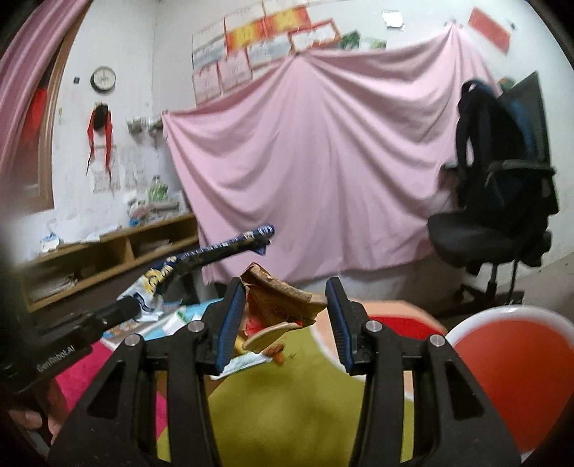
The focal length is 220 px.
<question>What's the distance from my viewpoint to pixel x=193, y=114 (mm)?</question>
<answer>It's 1107 millimeters away.</answer>
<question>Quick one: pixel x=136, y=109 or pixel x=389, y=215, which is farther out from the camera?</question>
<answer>Pixel x=136, y=109.</answer>
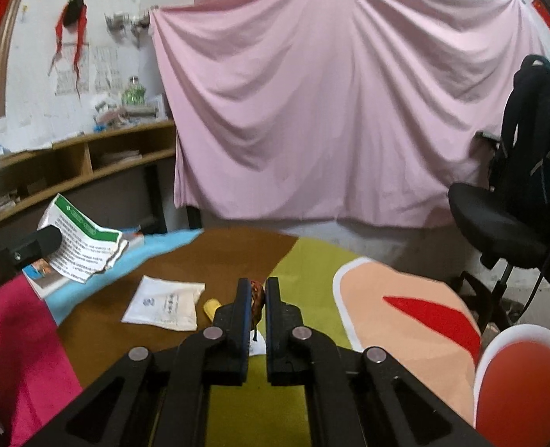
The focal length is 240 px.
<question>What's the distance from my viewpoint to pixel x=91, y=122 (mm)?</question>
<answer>It's 837 millimeters away.</answer>
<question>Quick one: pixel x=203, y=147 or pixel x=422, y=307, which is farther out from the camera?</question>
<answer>Pixel x=203, y=147.</answer>
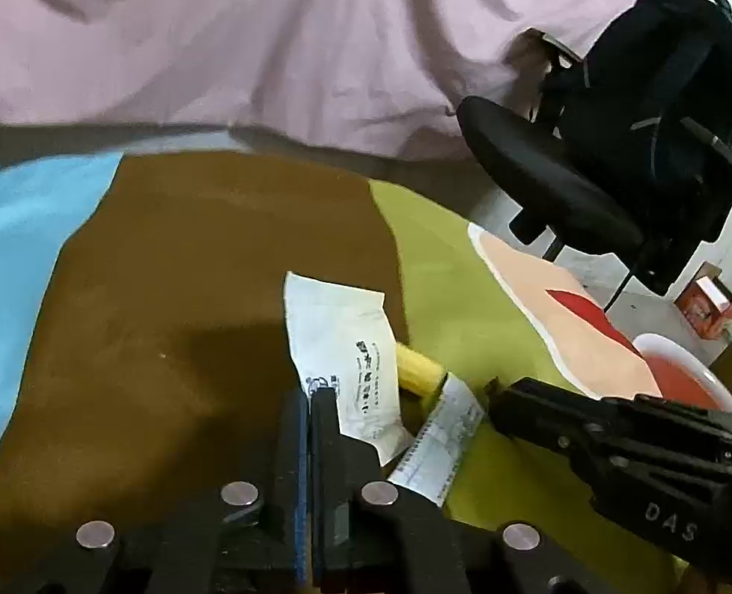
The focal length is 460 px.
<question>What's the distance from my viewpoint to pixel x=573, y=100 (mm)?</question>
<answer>It's 772 millimeters away.</answer>
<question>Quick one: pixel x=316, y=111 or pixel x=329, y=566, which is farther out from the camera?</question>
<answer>Pixel x=316, y=111.</answer>
